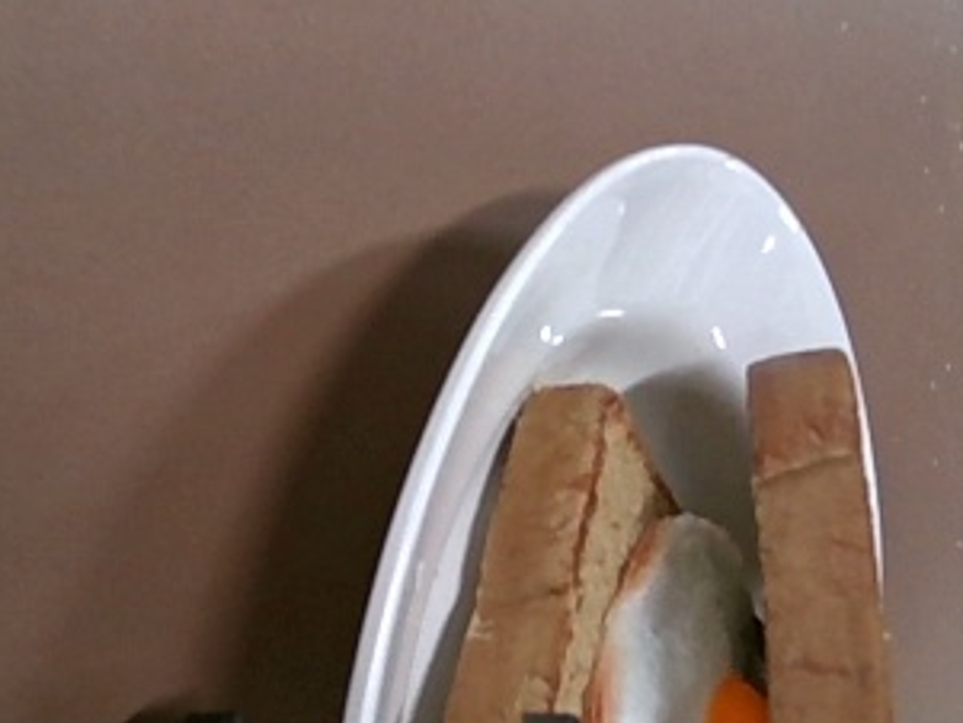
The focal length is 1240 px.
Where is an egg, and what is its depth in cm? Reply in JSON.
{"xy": [673, 708], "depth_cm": 21.0}
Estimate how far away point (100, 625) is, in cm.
15.3
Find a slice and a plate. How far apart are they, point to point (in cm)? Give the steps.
Slice: at (827, 638), depth ≈ 19.6 cm
Plate: at (673, 270), depth ≈ 24.0 cm
Offset across the image ≈ 6.2 cm
Depth offset = 24.0 - 19.6 = 4.4 cm
Straight-line distance = √(offset across the image² + depth offset²) = √(6.2² + 4.4²) = 7.6 cm
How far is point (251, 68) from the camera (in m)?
0.177
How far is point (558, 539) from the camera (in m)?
0.205
